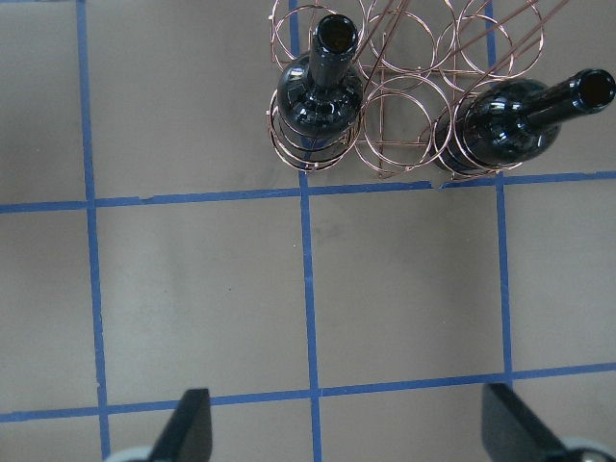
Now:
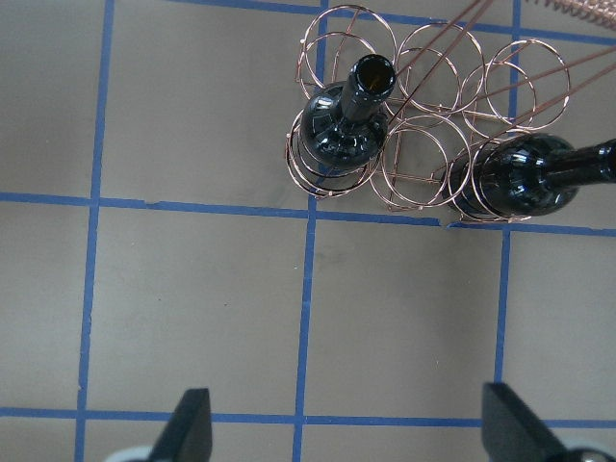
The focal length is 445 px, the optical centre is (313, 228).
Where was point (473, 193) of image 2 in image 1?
[458, 149]
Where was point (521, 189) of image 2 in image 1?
[503, 136]
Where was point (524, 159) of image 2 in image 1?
[502, 106]
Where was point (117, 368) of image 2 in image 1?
[133, 362]
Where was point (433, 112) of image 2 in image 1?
[409, 72]
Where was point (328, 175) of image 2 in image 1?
[313, 148]
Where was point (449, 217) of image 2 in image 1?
[440, 178]
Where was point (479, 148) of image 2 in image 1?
[459, 103]
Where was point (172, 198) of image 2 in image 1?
[165, 191]
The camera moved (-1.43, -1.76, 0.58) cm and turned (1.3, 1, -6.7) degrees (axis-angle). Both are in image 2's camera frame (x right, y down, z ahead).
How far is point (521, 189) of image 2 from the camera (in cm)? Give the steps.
Same point in image 1: (503, 136)
Lens distortion: small
Corrected for the turn = (503, 136) rotated by (-1.3, -1, 6.7) degrees = (502, 169)
Parallax in y = 169 - 189 = -20 px
Pixels from centre = 169 - 228 = -59 px
Depth = (focal length * move down - pixels from centre * move ahead) / parallax = (445 * (-1.76) - (-59) * 0.58) / (-20) = (-783.2 - (-34.22)) / (-20) = -748.98 / (-20) = 37.4 cm
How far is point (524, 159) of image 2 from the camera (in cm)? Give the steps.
Same point in image 1: (502, 106)
Lens distortion: small
Corrected for the turn = (502, 106) rotated by (-1.3, -1, 6.7) degrees = (504, 140)
Parallax in x = 504 - 524 = -20 px
Pixels from centre = 504 - 313 = 191 px
Depth = (focal length * move right - pixels from centre * move ahead) / parallax = (445 * (-1.43) - 191 * 0.58) / (-20) = (-636.35 - 110.78) / (-20) = -747.13 / (-20) = 37.4 cm
